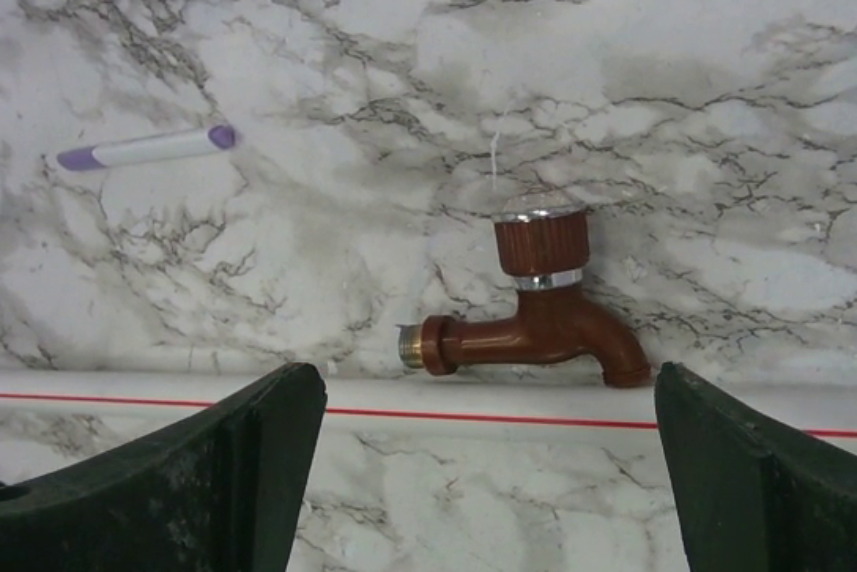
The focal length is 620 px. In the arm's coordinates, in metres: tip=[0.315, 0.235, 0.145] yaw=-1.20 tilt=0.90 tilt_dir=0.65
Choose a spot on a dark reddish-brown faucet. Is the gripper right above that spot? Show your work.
Dark reddish-brown faucet: at (558, 326)
Going straight down, the gripper lands at: (589, 342)
Offset right in the picture ≈ -0.012 m
Offset up in the picture ≈ 0.007 m
Picture right, in the arm's axes = (cos(yaw), sin(yaw)) = (cos(-1.20), sin(-1.20)) = (0.362, -0.932)
Picture up, in the arm's axes = (-sin(yaw), cos(yaw)) = (0.932, 0.362)
Move = offset right · picture right + offset up · picture up = -0.012 · (0.362, -0.932) + 0.007 · (0.932, 0.362) = (0.002, 0.014) m
New position = tip + move = (0.315, 0.235) + (0.002, 0.014) = (0.317, 0.249) m
Length of the move = √(0.002² + 0.014²) = 0.014 m
Lined up (within 0.02 m)? 0.014 < 0.02, so yes
